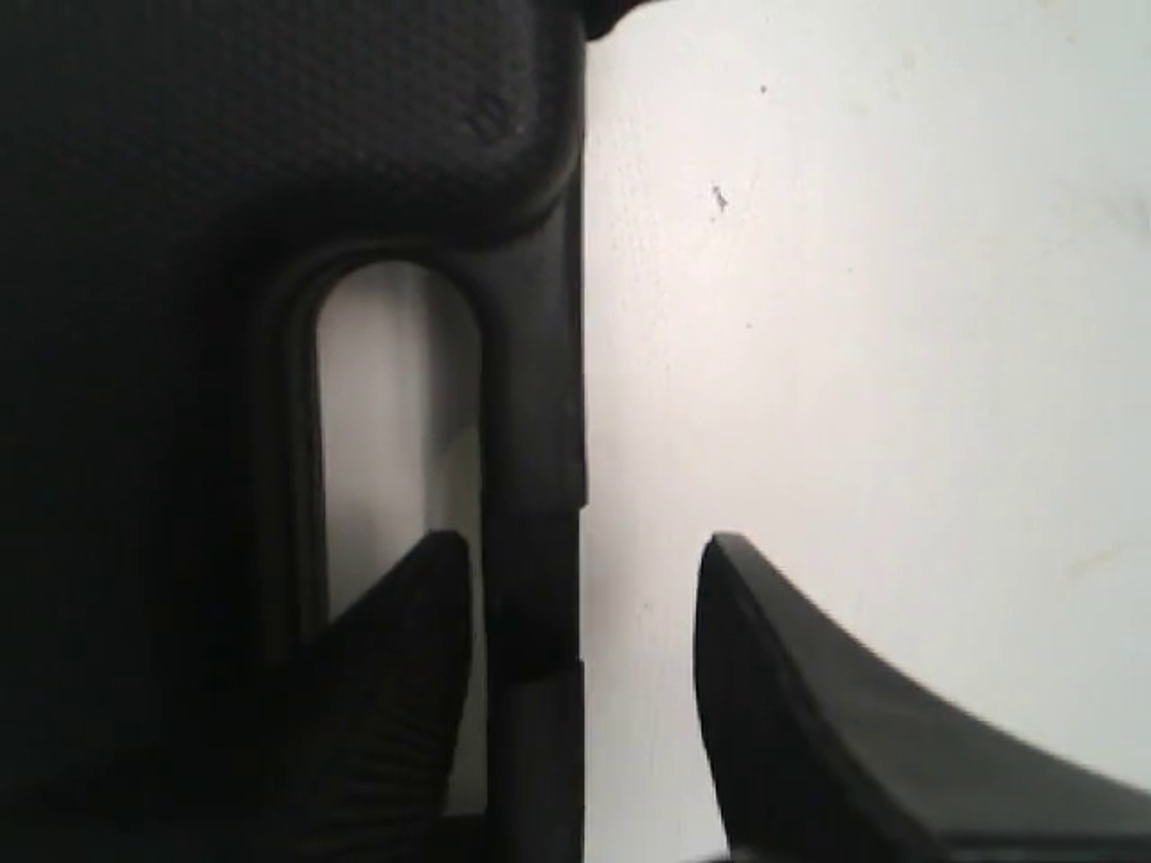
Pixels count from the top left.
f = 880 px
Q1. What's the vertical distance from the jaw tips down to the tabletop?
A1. 0.040 m

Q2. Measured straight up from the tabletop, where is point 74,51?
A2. 0.055 m

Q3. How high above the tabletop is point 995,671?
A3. 0.000 m

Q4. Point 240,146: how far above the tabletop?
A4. 0.054 m

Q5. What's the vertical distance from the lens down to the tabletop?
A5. 0.152 m

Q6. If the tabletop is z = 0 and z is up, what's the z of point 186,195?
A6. 0.054 m

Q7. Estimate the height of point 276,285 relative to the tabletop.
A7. 0.049 m

